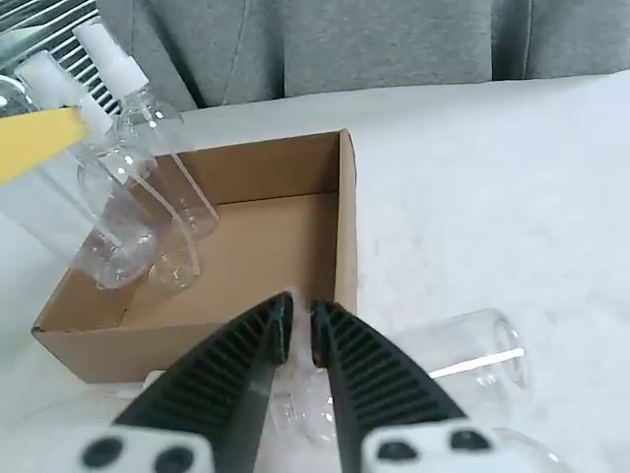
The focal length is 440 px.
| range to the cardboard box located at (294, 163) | 33.6 cm |
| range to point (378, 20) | 42.8 cm |
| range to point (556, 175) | 32.8 cm |
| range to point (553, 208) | 30.4 cm |
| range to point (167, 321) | 28.3 cm |
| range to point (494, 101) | 42.0 cm |
